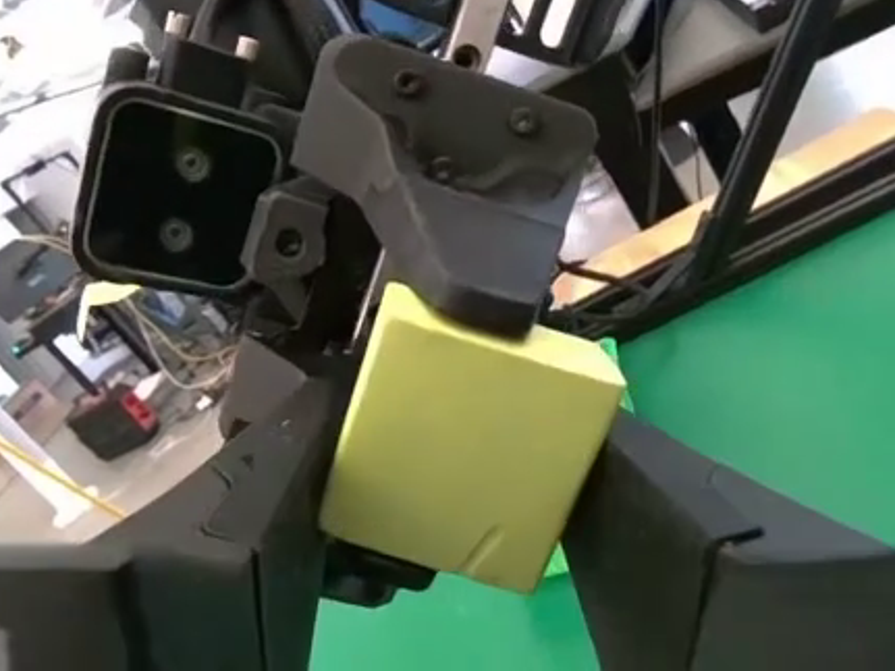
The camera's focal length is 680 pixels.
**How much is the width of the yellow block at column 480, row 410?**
3.0 cm, roughly.

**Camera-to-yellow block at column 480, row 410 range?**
About 8.2 cm.

